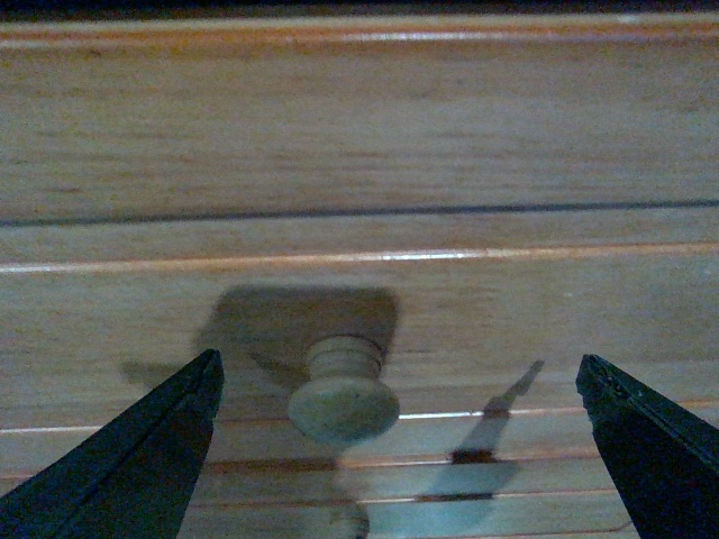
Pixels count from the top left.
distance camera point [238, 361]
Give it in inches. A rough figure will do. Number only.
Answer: 4
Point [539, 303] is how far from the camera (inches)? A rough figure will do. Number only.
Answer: 4
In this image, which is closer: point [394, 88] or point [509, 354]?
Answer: point [394, 88]
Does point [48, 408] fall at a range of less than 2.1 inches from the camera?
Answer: No
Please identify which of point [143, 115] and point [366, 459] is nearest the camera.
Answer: point [143, 115]
